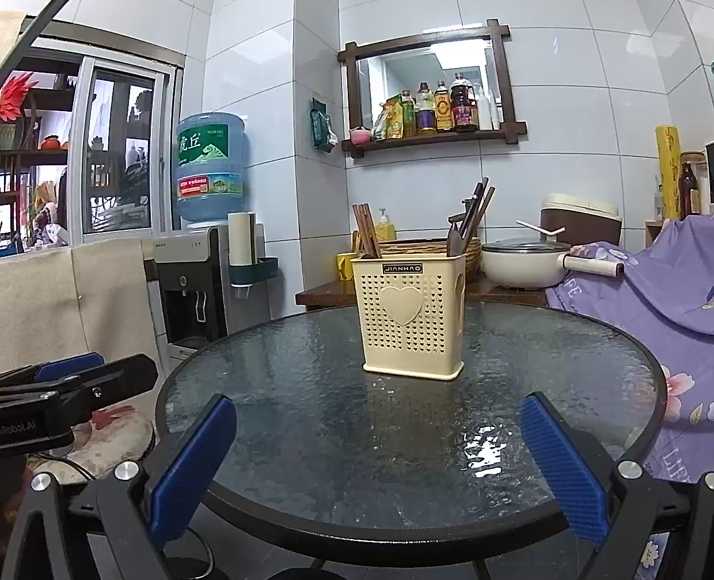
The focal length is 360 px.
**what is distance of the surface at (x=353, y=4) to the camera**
1.35 meters

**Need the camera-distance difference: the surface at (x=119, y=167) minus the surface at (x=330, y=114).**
-0.30 meters

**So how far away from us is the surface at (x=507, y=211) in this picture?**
1.29 meters

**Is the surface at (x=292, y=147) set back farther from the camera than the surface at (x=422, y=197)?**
no

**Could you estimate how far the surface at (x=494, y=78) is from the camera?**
1.20 meters

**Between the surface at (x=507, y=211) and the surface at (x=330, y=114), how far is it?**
0.84 meters

